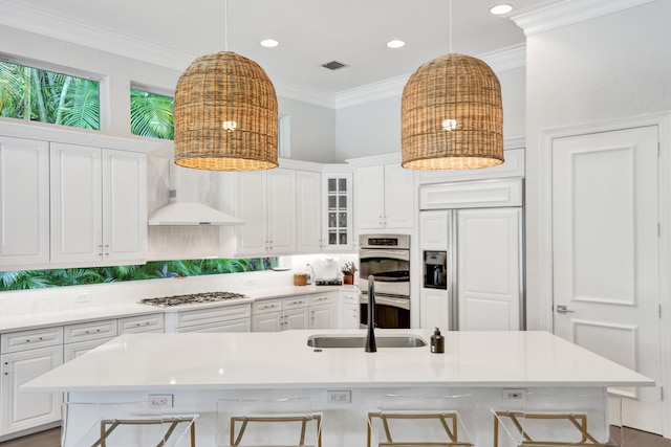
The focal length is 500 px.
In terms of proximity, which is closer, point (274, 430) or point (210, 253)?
point (274, 430)

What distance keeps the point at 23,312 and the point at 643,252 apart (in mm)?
4642

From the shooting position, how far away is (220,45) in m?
4.69

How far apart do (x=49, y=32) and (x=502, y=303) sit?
4357 millimetres

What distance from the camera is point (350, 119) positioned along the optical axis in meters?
6.34

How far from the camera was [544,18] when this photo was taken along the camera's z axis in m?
3.94

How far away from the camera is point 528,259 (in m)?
4.07

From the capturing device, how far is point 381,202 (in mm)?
5457

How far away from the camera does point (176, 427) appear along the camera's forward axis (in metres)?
2.33

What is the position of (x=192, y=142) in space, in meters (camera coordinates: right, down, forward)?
(-0.56, -0.32, 1.97)

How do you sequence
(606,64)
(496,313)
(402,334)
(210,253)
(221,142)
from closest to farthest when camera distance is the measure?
(221,142)
(402,334)
(606,64)
(496,313)
(210,253)

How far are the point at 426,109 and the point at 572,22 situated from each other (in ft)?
8.24

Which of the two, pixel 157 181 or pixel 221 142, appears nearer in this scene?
pixel 221 142

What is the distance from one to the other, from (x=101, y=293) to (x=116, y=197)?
2.92 ft

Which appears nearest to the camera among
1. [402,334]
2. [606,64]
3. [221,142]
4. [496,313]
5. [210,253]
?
[221,142]

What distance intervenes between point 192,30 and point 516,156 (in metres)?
2.98

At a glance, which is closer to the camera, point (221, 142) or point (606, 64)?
point (221, 142)

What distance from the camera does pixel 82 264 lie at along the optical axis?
3.97m

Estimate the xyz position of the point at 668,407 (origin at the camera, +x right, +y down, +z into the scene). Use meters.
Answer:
(2.28, 1.26, 3.45)

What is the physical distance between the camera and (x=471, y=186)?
15.1ft

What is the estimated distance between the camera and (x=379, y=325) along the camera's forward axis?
5414mm

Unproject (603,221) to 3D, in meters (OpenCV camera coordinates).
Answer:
(1.96, -0.02, 3.70)

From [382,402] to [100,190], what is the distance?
302 centimetres
